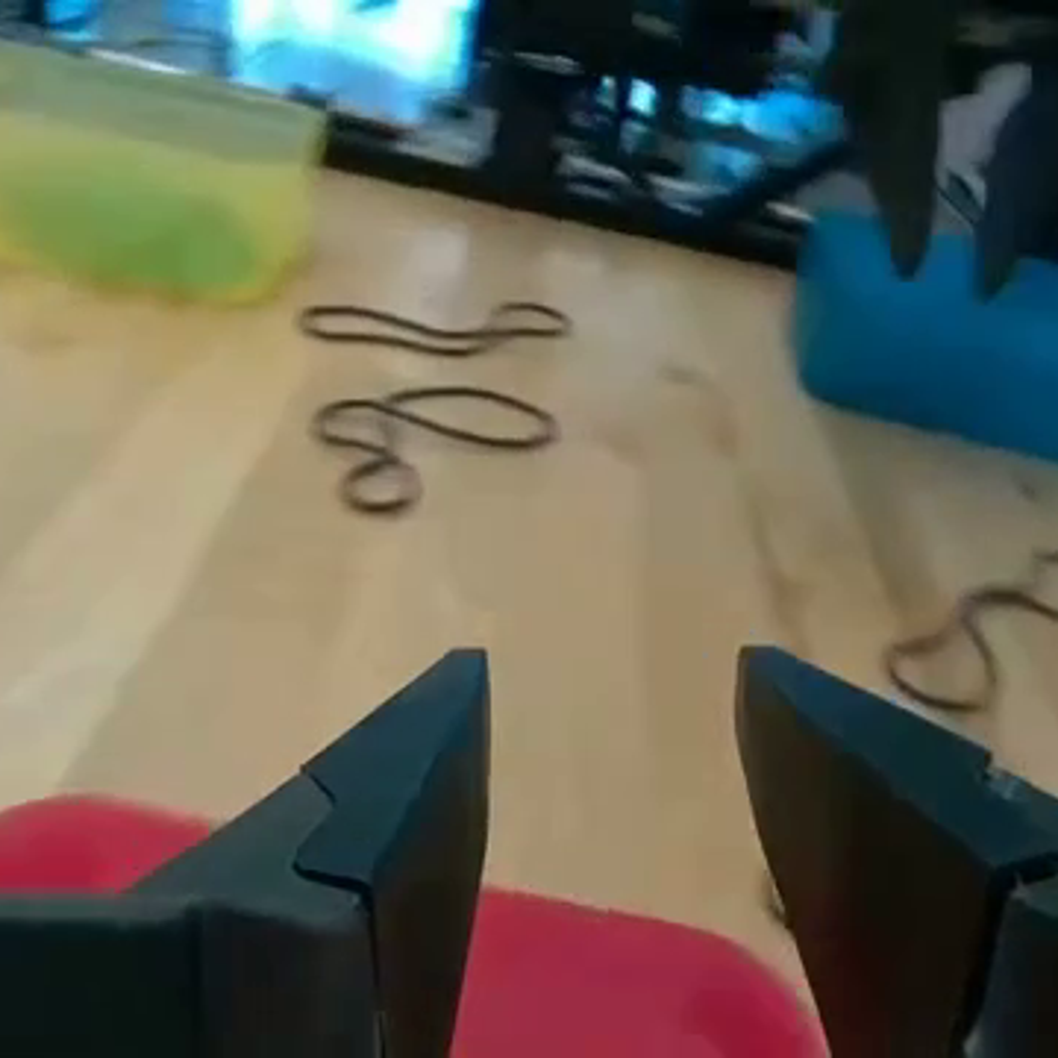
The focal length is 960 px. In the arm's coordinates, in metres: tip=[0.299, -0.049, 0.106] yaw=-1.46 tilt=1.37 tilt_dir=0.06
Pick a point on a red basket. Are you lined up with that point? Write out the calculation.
Red basket: pixel (48, 856)
Spot straight below the gripper: (513, 969)
Error right in the picture ≈ -0.069 m
Error up in the picture ≈ 0.008 m
Picture right, in the arm's axes = (cos(yaw), sin(yaw)) = (cos(-1.46), sin(-1.46)) = (0.111, -0.994)
Picture up, in the arm's axes = (-sin(yaw), cos(yaw)) = (0.994, 0.111)
Move = error right * picture right + error up * picture up = -0.069 * (0.111, -0.994) + 0.008 * (0.994, 0.111) = (0.000, 0.069) m
New position = tip + move = (0.299, -0.049) + (0.000, 0.069) = (0.299, 0.020) m
Length of the move = sqrt(0.000^2 + 0.069^2) = 0.069 m
Lined up (within 0.02 m)? 0.069 >= 0.02, so no
